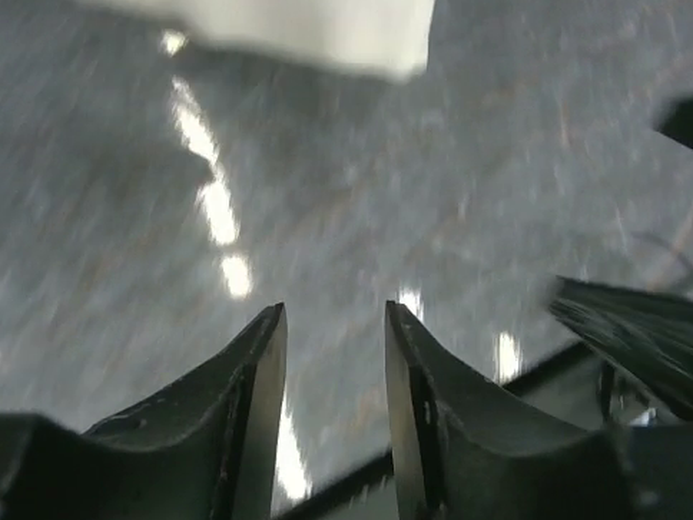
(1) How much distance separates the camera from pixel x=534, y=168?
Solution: 27.4 cm.
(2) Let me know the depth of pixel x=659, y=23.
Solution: 28.2 cm.
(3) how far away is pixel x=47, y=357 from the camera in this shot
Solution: 18.7 cm.
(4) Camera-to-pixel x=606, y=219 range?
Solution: 32.1 cm.
